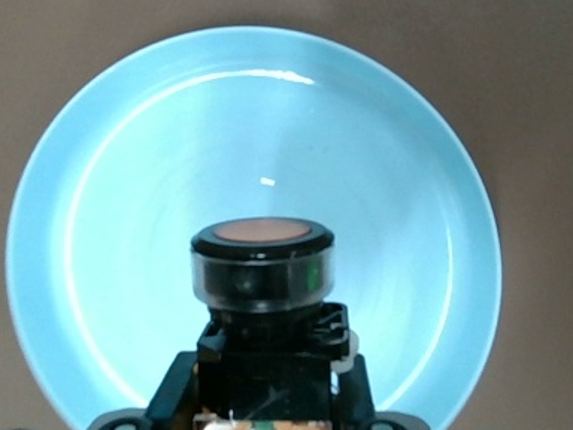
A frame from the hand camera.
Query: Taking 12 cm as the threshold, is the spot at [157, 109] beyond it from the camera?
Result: Yes.
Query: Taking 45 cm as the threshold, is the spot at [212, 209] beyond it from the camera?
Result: No.
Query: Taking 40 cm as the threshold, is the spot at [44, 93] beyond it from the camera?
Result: No.
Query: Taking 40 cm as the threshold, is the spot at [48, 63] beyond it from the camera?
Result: No.
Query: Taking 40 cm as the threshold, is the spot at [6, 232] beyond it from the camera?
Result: No.
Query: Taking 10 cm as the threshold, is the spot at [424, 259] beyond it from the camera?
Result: Yes.
